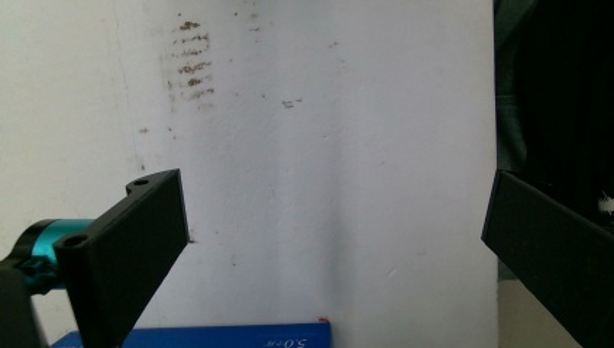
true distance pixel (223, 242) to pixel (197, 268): 3.5 cm
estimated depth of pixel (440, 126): 25.1 cm
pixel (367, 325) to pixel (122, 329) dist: 25.0 cm
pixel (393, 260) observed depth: 26.7 cm
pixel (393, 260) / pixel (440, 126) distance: 11.7 cm
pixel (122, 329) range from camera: 6.5 cm
